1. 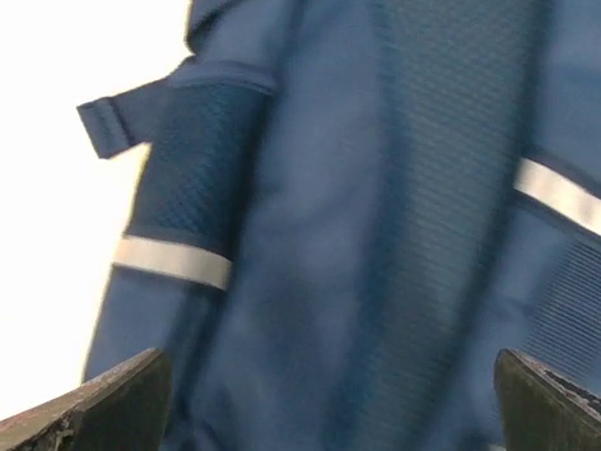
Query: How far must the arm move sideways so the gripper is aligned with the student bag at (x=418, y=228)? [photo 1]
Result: right: 2.7 centimeters
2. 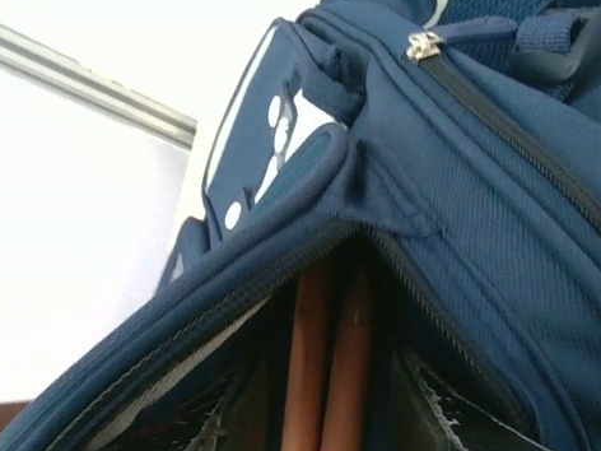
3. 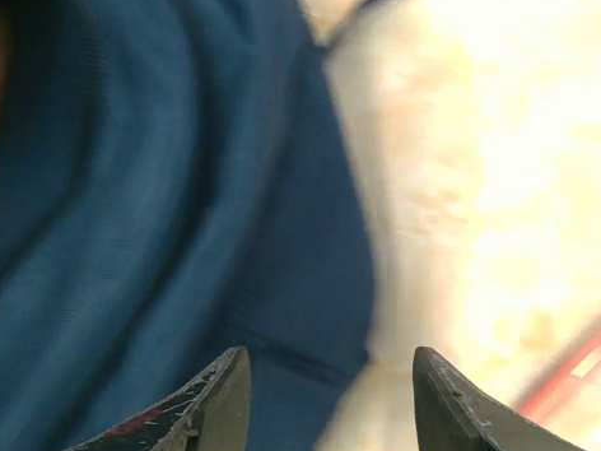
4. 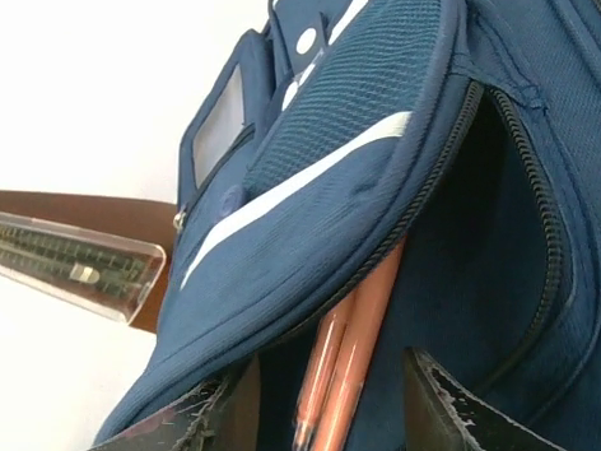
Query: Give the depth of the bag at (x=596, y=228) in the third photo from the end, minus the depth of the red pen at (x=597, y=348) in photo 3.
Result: -11.3 centimeters
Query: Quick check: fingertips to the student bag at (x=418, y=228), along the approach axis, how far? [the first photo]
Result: approx. 4.9 centimeters
